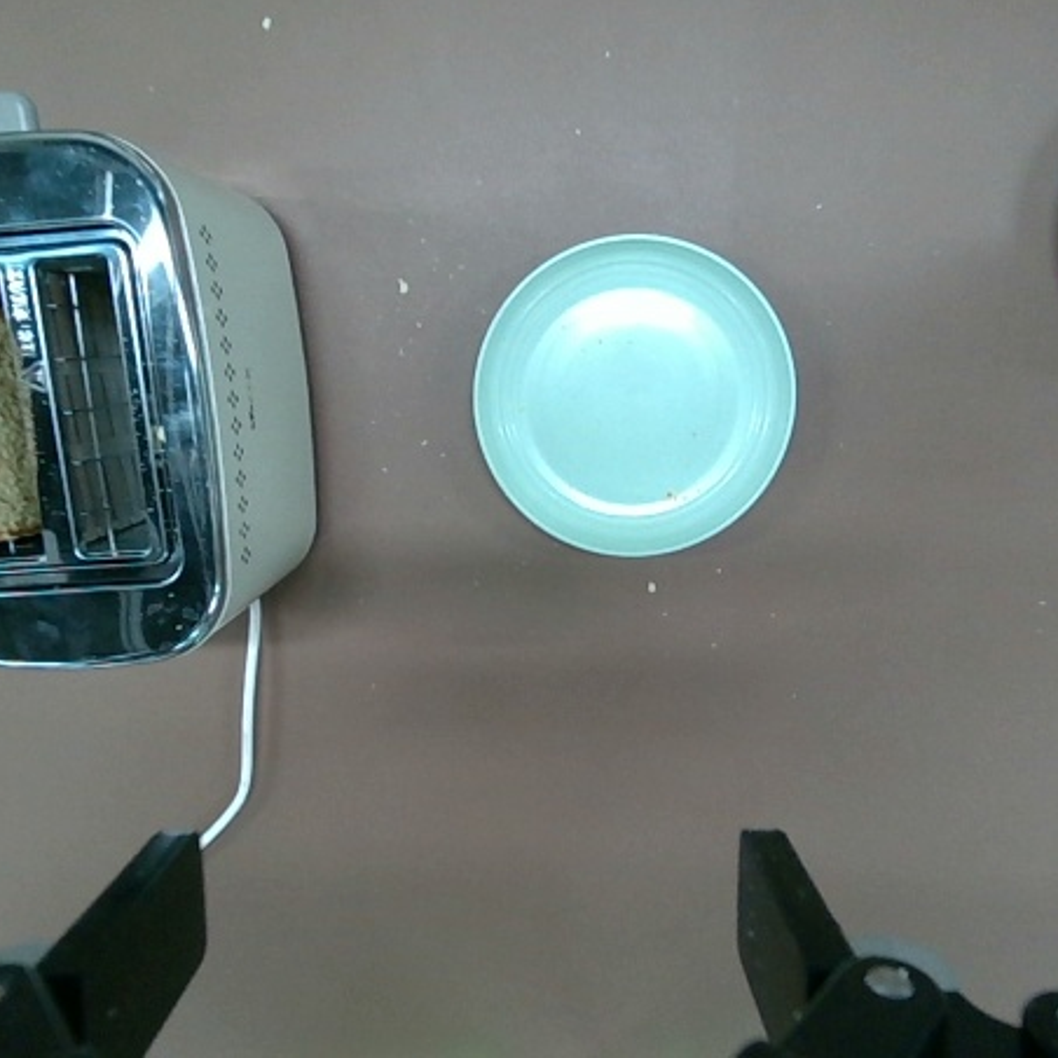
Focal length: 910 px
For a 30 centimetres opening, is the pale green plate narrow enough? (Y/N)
Y.
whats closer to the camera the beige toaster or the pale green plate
The beige toaster.
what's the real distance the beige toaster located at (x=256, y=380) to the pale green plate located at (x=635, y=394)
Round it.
Around 23 centimetres.
